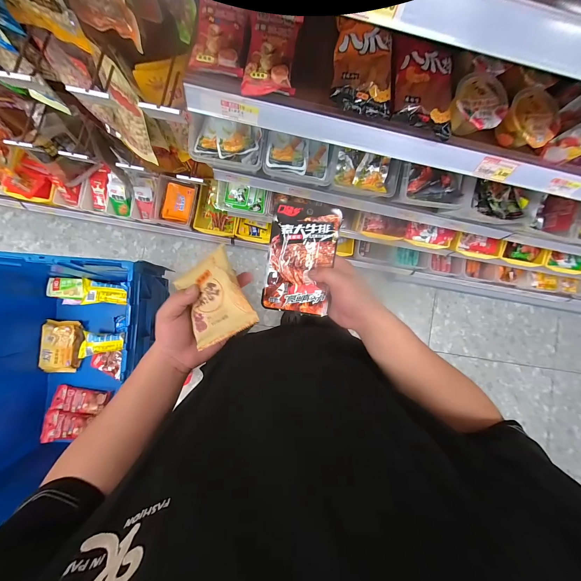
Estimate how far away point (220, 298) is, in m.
0.308
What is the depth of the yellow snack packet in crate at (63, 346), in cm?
78.9
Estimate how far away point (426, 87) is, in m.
0.418
